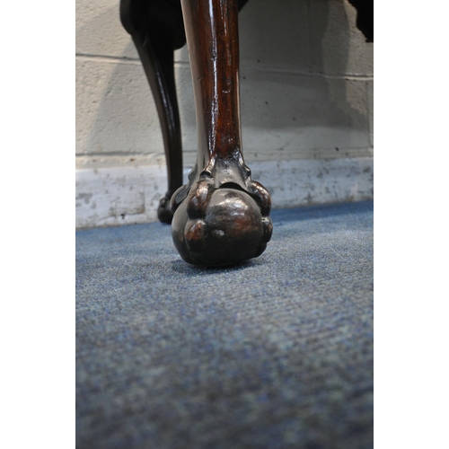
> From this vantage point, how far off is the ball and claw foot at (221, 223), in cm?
56.8
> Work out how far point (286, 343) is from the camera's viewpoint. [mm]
460
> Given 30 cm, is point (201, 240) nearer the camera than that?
no
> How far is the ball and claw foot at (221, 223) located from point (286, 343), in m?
0.144
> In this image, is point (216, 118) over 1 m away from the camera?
no
